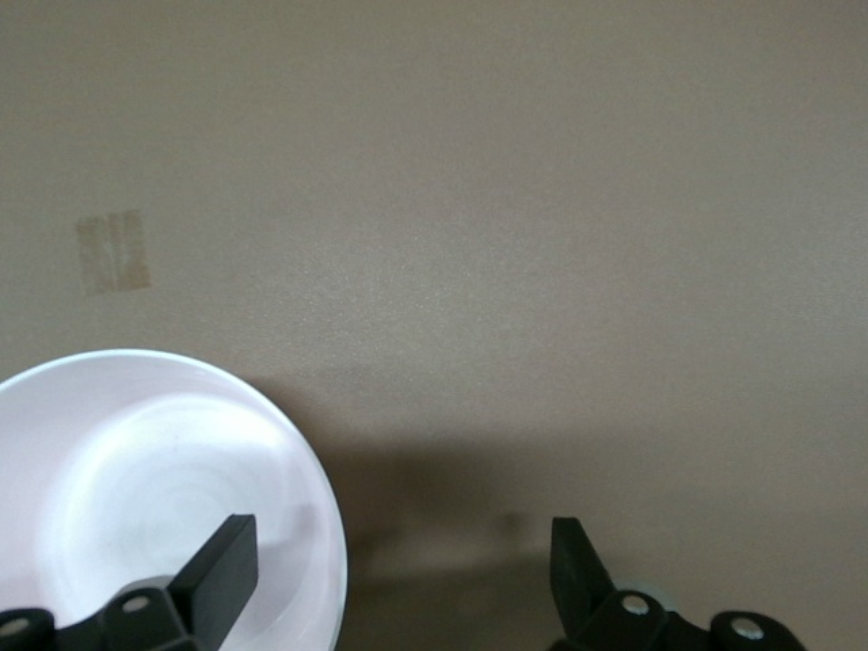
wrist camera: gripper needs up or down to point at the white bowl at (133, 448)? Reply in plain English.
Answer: Up, in its own frame.
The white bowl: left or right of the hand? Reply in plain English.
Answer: Left for the white bowl.
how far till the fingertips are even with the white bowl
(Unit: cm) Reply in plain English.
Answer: Roughly 1.7 centimetres.
